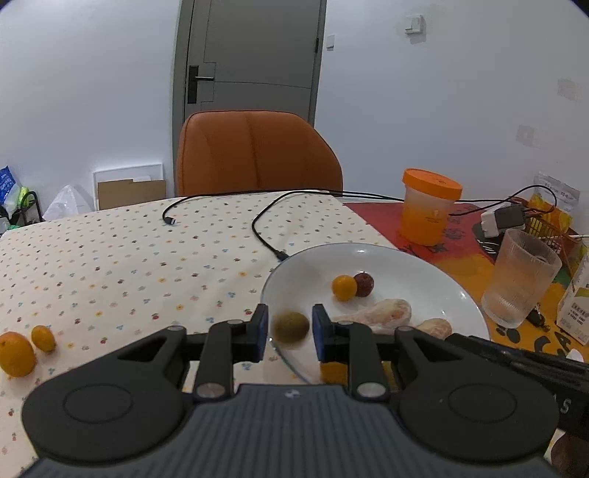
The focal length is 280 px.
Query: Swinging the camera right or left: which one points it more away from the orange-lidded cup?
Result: left
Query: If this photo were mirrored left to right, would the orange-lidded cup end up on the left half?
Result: yes
